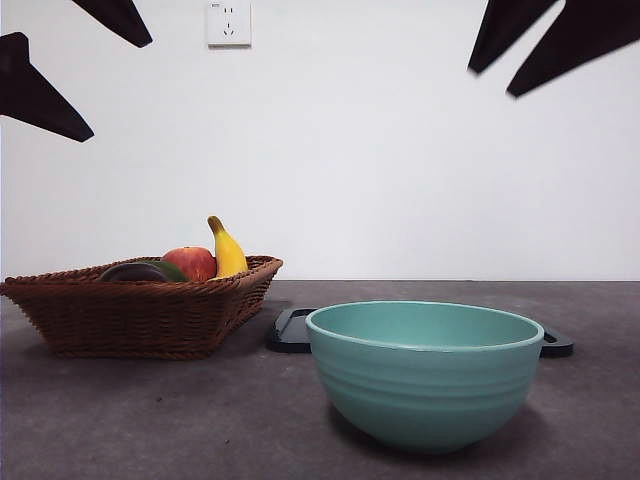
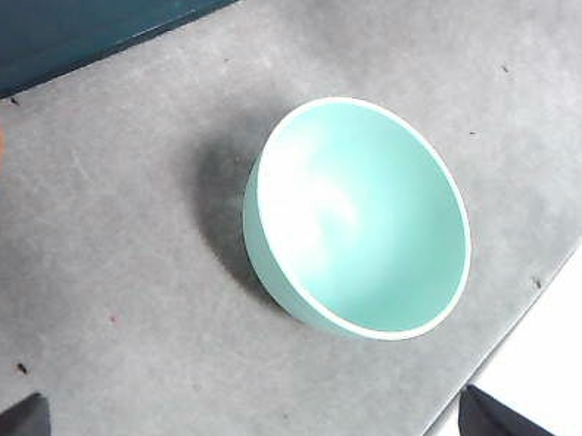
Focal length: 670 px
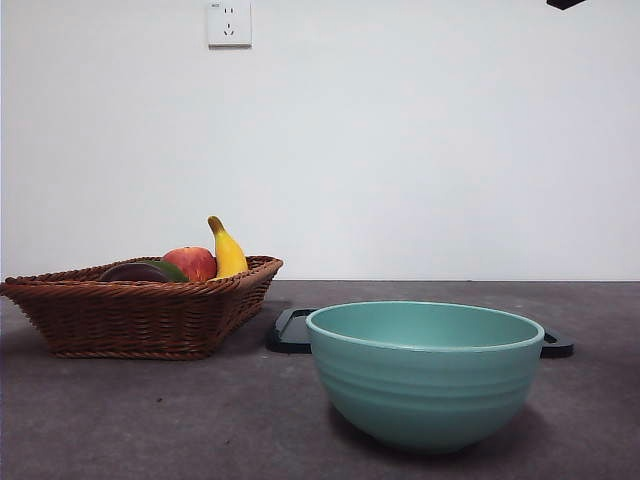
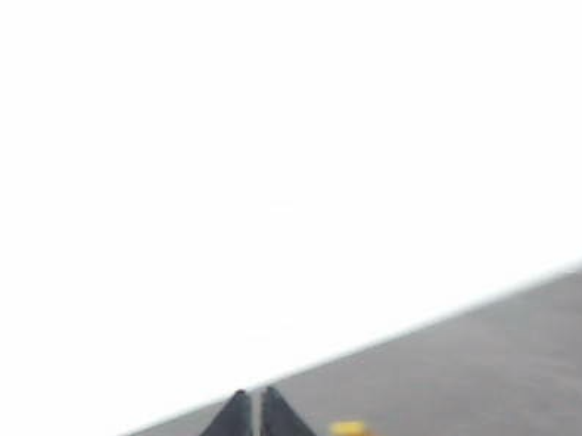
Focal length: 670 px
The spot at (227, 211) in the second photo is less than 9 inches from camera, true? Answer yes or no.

No.

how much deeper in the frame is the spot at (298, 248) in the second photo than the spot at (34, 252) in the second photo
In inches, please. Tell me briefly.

Approximately 2.9 inches.

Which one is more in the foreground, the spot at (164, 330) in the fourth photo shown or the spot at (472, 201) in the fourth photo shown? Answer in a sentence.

The spot at (164, 330) in the fourth photo shown is the nearer one.

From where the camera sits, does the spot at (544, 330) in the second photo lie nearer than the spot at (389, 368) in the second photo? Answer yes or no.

No.

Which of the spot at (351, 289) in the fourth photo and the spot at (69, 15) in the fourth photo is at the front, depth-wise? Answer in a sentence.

The spot at (69, 15) in the fourth photo is in front.

